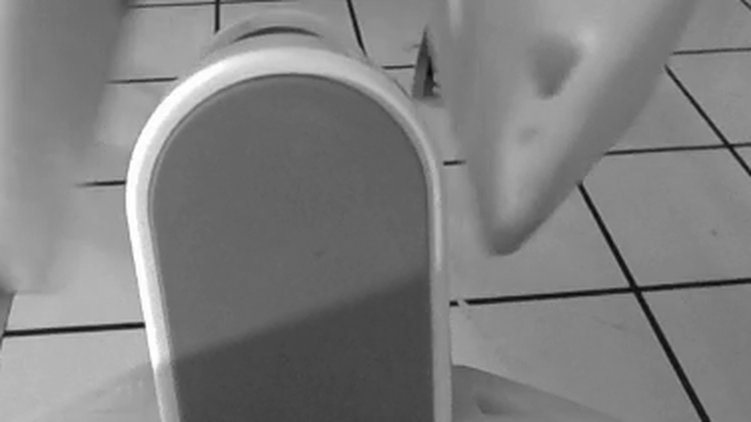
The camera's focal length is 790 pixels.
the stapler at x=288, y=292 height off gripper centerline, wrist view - up 3 centimeters
